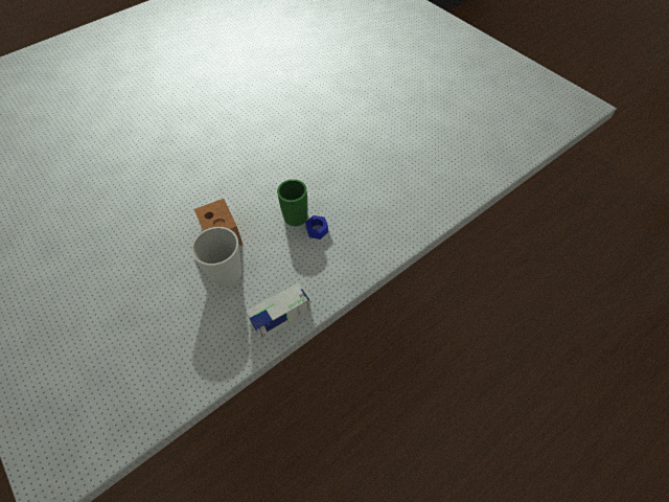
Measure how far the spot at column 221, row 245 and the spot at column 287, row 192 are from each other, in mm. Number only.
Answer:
162
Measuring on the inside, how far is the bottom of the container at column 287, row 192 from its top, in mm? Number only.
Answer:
69
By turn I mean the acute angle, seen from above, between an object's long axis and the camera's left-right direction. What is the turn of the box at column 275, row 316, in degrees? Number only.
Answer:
33
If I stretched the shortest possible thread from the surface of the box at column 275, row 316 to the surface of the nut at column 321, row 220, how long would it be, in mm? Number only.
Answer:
122
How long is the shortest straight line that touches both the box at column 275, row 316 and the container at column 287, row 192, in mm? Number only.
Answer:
148
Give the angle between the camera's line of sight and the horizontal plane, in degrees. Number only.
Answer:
56
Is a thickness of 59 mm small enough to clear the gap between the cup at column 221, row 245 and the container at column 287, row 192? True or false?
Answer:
True.
